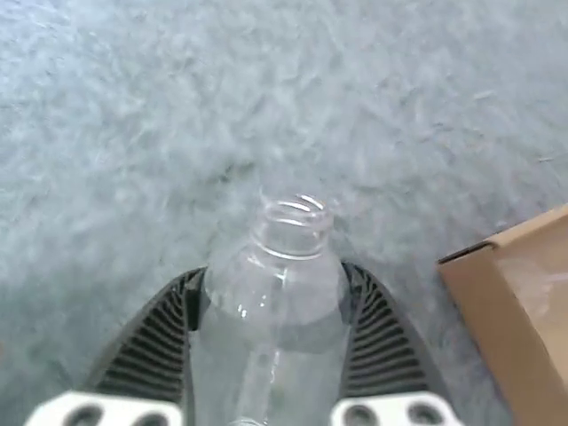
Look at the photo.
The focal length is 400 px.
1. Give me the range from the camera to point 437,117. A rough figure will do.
264 millimetres
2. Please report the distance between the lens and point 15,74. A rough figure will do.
230 millimetres
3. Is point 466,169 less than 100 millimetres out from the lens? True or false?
false
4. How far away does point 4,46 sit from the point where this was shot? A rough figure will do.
236 millimetres
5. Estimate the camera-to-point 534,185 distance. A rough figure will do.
258 millimetres
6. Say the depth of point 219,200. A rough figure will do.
222 millimetres
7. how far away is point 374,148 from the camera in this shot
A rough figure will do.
248 millimetres
